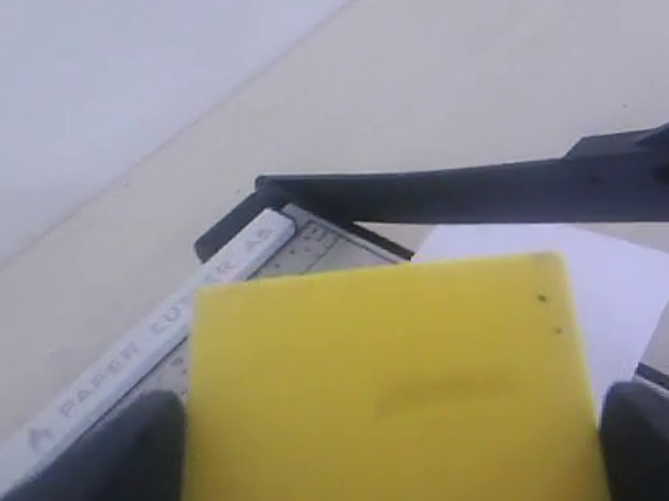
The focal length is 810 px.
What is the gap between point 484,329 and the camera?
12.3cm

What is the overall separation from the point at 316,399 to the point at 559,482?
1.47 inches

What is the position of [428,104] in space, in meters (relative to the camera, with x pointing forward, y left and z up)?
(0.505, -0.059, 0.092)

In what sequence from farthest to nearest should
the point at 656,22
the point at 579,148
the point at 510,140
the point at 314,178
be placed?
the point at 656,22, the point at 510,140, the point at 314,178, the point at 579,148

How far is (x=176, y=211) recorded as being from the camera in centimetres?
47.7

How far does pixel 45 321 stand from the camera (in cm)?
43.5

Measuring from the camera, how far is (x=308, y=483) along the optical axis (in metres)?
0.085

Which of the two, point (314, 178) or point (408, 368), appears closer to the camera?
point (408, 368)

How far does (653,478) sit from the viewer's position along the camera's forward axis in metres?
0.103

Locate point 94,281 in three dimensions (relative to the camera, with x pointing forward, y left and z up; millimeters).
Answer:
(449, 129, -17)

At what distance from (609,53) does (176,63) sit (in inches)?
10.71

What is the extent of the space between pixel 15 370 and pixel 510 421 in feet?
1.154

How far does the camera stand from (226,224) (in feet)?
1.322

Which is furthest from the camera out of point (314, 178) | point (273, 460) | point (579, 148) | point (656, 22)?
point (656, 22)

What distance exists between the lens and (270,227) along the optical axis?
0.384m

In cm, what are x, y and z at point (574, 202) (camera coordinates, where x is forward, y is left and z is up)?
(27.3, -8.2, 1.6)

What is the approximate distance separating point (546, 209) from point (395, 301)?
0.172 metres

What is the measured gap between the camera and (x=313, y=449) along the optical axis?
93mm

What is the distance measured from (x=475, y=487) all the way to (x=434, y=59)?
0.481 m

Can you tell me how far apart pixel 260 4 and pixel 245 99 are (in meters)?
0.062

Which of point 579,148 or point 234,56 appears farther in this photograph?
point 234,56

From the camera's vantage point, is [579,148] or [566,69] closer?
[579,148]

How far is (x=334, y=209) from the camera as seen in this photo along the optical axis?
387mm
